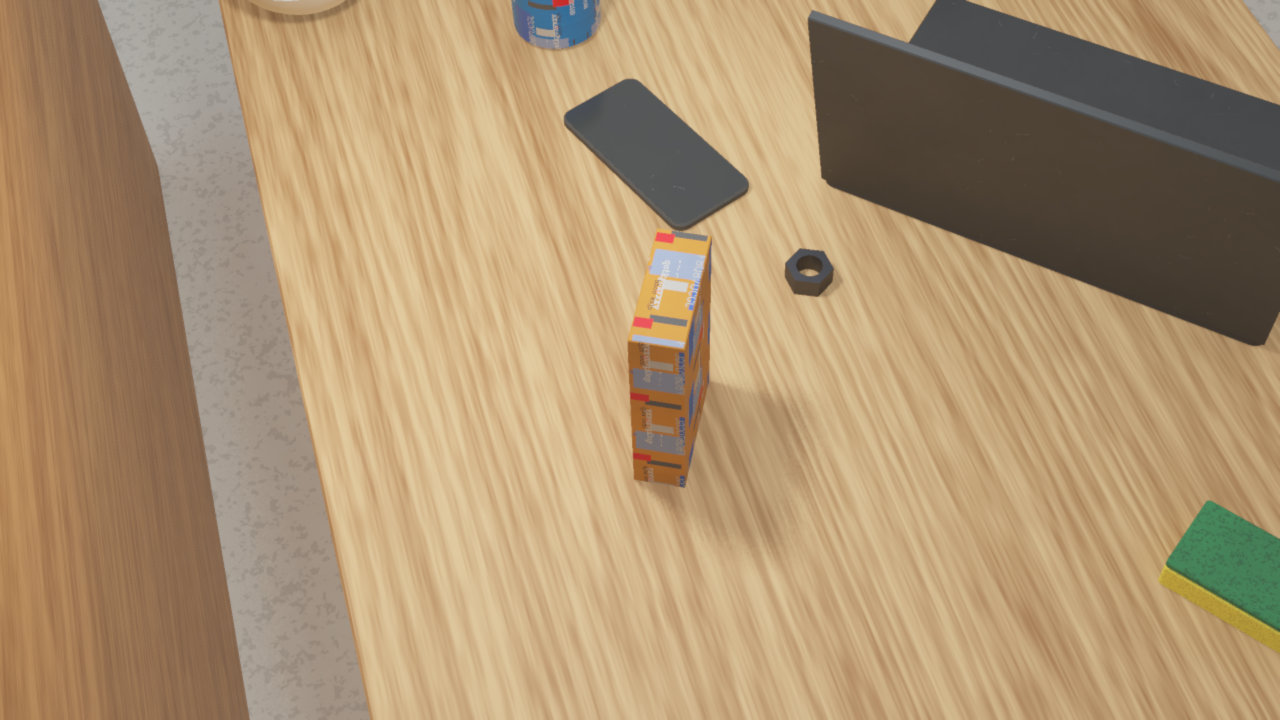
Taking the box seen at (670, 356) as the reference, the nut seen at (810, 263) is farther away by 0.2 m.
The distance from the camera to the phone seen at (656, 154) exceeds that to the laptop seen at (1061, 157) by 0.2 m.
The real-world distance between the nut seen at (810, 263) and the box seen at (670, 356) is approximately 0.3 m.
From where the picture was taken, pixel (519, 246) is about 1.3 m away.
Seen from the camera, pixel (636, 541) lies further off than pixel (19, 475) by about 0.2 m.
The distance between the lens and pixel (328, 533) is 1.9 m.
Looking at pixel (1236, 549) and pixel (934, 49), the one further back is pixel (934, 49).
